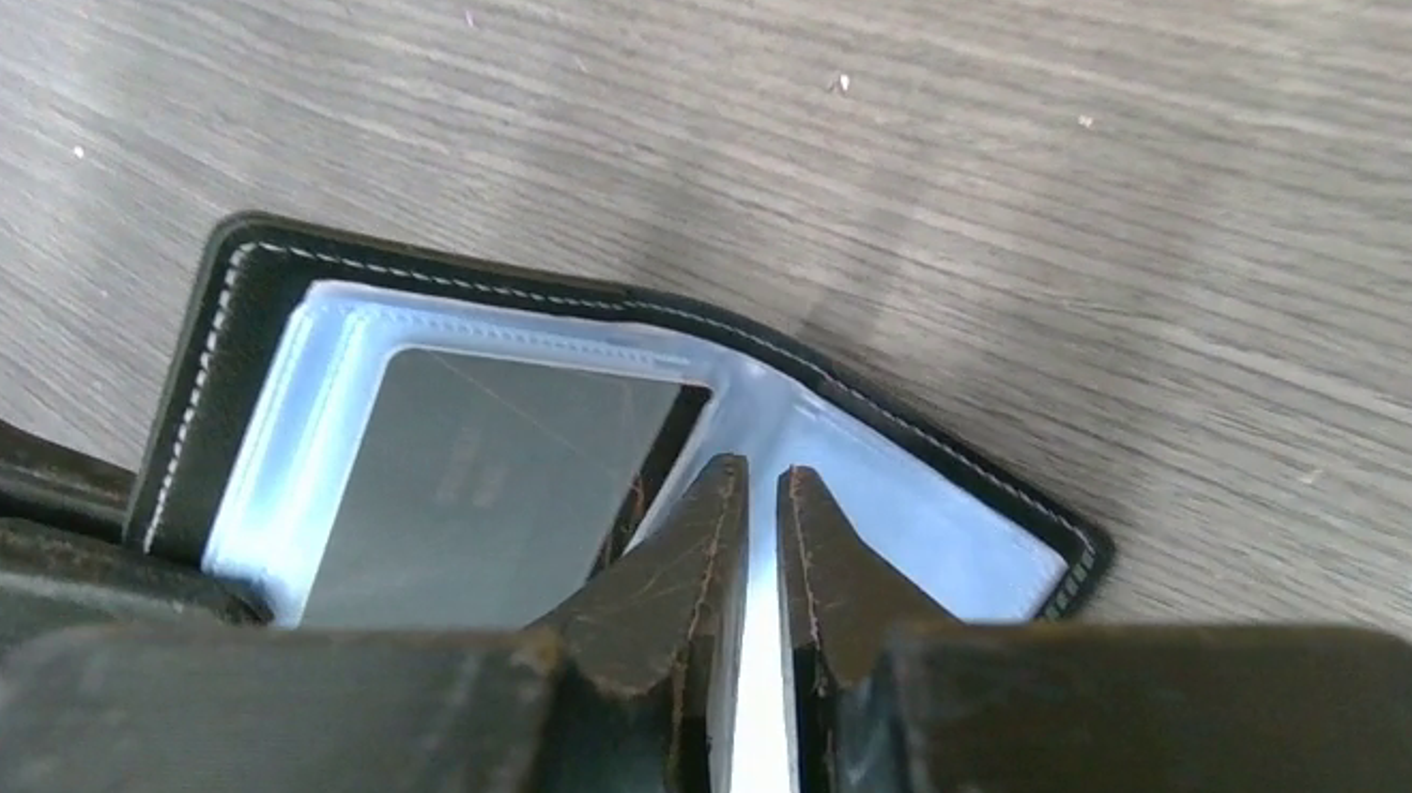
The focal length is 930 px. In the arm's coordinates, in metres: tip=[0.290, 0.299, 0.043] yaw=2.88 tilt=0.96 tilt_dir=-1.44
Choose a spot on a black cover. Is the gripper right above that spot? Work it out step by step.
Black cover: pixel (270, 255)
Where the gripper would land: (837, 466)
Gap right in the image ≈ -0.033 m
Gap up in the image ≈ 0.033 m
Image right, in the arm's axes = (cos(yaw), sin(yaw)) = (cos(2.88), sin(2.88)) = (-0.966, 0.259)
Image up, in the arm's axes = (-sin(yaw), cos(yaw)) = (-0.259, -0.966)
Move = gap right × image right + gap up × image up = -0.033 × (-0.966, 0.259) + 0.033 × (-0.259, -0.966) = (0.023, -0.040) m
Goal = tip + move = (0.290, 0.299) + (0.023, -0.040) = (0.313, 0.259) m
Length of the move = √(0.023² + (-0.040)²) = 0.046 m
Lined up (within 0.02 m)? 0.046 ≥ 0.02, so no
